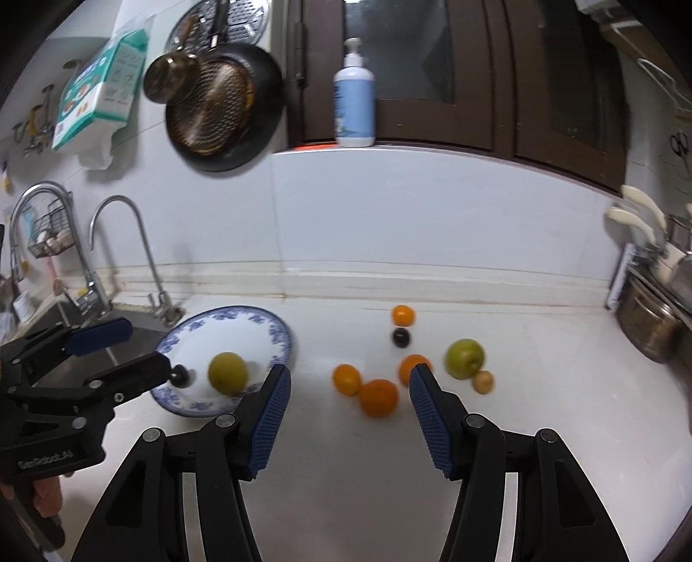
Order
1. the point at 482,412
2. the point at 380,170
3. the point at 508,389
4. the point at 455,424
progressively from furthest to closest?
the point at 380,170 > the point at 508,389 > the point at 482,412 > the point at 455,424

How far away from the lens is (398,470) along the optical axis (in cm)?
20.4

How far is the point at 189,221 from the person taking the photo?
16.56 inches

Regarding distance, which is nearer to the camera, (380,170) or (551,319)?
(380,170)

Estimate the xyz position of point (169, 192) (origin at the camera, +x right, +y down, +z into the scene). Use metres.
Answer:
(-0.340, -0.199, 0.389)

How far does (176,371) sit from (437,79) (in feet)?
1.94

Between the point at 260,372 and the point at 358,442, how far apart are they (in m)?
0.15

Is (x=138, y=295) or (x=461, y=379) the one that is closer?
(x=461, y=379)

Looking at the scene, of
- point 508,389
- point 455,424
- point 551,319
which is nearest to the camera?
point 455,424

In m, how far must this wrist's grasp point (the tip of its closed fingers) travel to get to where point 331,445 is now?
0.15

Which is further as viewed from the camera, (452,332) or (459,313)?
(459,313)

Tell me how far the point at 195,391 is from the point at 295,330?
0.563ft

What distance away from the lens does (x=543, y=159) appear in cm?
35.1

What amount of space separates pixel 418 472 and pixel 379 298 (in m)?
0.30

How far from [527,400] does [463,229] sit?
0.891ft

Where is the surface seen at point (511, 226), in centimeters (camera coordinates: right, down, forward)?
(26.8, -11.8, 37.3)

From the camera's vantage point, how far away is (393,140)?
15.23 inches

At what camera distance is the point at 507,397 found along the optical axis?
0.26 m

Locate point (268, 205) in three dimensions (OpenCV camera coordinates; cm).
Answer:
(-13.2, -14.9, 39.8)

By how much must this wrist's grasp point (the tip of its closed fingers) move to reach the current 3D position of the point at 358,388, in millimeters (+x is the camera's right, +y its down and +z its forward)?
(8, 61, 146)

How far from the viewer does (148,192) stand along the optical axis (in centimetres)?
38.8

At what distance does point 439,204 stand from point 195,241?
0.44 meters

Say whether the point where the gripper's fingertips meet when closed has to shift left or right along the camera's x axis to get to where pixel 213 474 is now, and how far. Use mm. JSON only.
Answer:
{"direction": "left", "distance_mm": 36}

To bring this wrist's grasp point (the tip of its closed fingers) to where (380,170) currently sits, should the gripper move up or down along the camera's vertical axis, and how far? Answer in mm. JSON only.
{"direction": "up", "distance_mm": 222}

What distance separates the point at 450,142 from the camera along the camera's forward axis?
374mm

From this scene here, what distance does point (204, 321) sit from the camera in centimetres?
38.8

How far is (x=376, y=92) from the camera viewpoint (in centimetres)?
34.8
